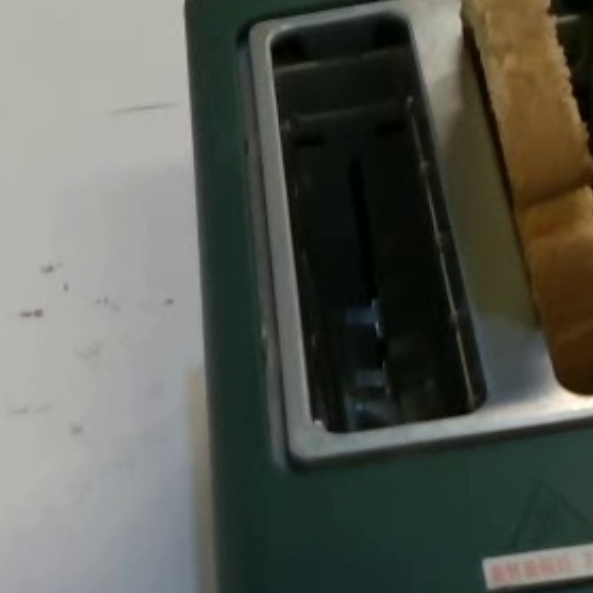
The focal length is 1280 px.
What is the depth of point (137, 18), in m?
0.63
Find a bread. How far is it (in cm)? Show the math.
Pixel: (549, 188)
Edge pixels: (505, 179), (592, 158)
Size in pixels = sqrt((592 - 505)^2 + (179 - 158)^2) = 89 px
True size ≈ 1.7 cm
Depth = focal length * true size / size in pixels = 1280 * 1.7 / 89 = 24.4 cm
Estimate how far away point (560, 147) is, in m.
0.24
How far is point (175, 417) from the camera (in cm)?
48.0
